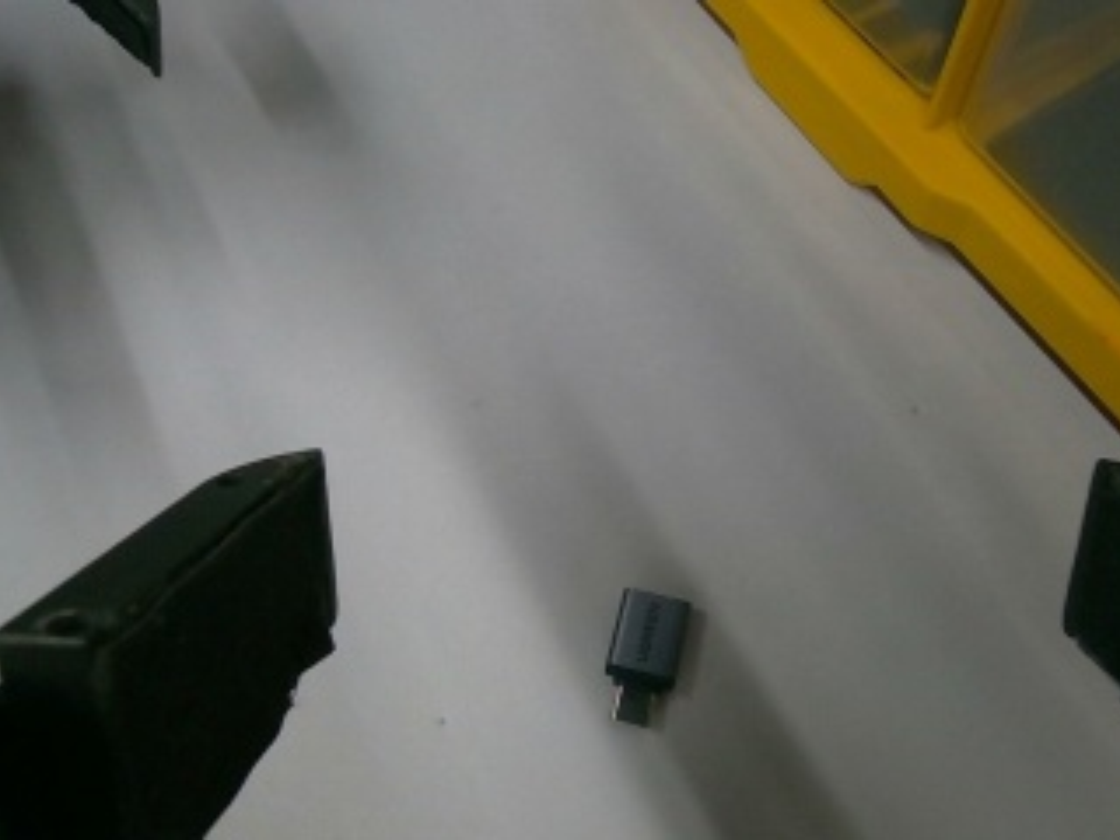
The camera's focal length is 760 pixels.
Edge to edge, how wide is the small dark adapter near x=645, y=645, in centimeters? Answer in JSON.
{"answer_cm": 1.4}
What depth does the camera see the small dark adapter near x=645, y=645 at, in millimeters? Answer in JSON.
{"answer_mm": 156}
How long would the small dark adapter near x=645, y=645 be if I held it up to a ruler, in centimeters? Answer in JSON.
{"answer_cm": 2.6}
